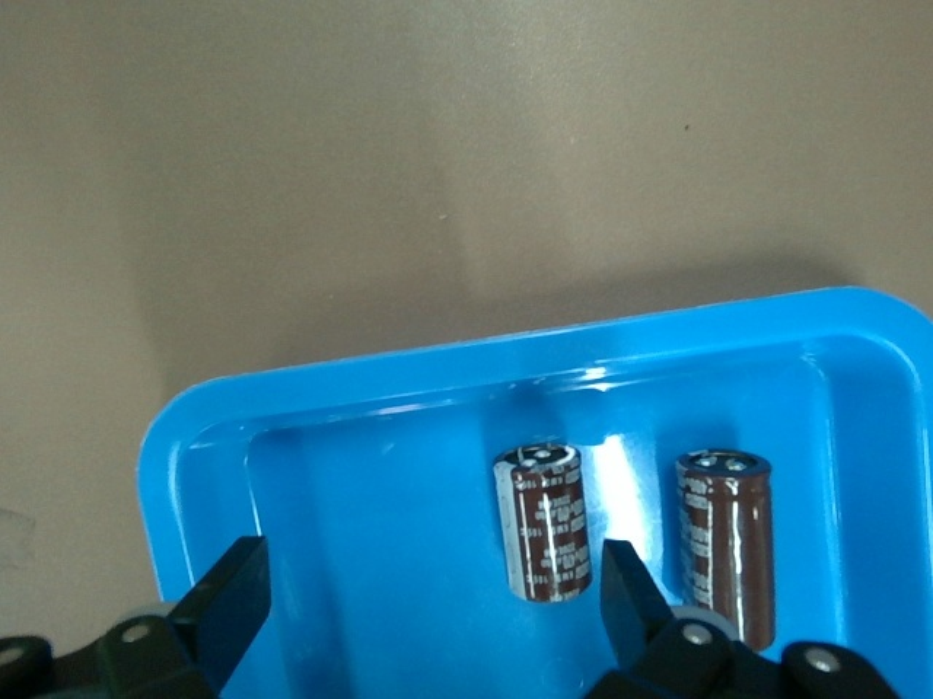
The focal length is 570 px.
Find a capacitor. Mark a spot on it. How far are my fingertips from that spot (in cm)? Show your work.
Where the fingertips would meet: pixel (435, 569), depth ≈ 16.4 cm
Capacitor: pixel (540, 476), depth ≈ 17.9 cm
Forward = object depth − fingertip depth = 17.9 − 16.4 = 1.5 cm
Right of the fingertips ≈ 3.2 cm
Down from the fingertips ≈ -2.4 cm
Straight-line distance = √(forward² + right² + down²) = √(1.5² + 3.2² + (-2.4)²) = 4.3 cm
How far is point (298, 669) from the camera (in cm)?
22.0
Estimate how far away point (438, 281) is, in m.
0.204
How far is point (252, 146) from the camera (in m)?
0.202
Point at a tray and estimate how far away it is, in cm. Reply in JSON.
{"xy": [354, 462], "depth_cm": 21.2}
